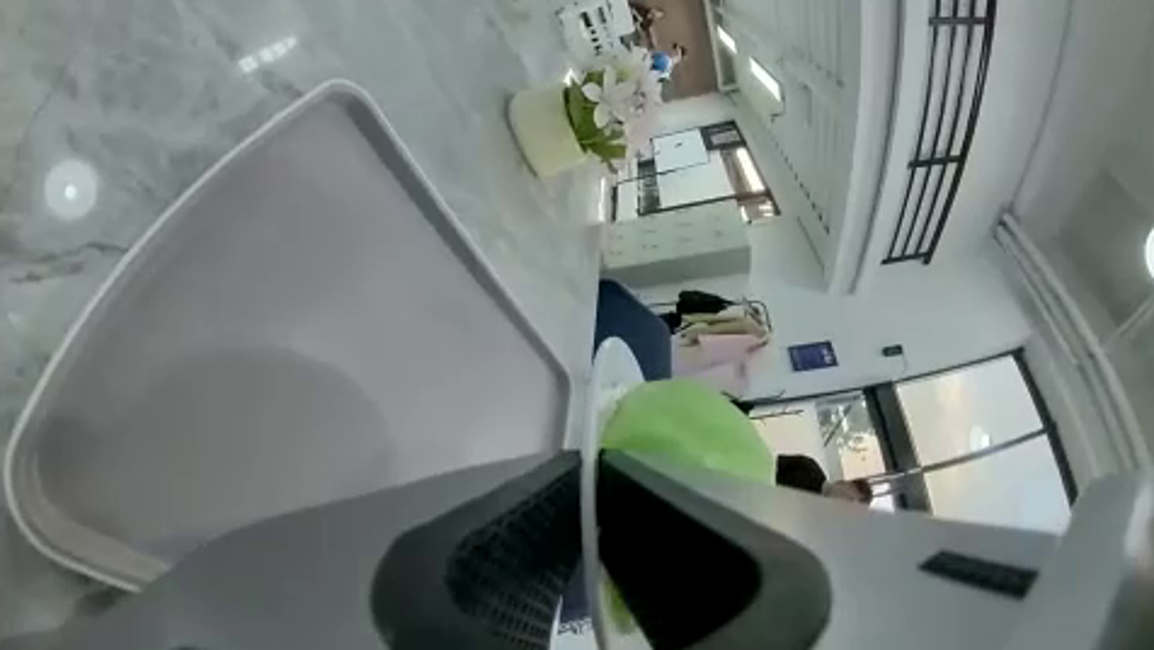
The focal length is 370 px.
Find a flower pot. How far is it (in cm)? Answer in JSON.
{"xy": [539, 122], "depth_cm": 45.1}
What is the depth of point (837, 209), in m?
2.98
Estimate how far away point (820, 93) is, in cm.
280.7
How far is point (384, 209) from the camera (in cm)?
22.8
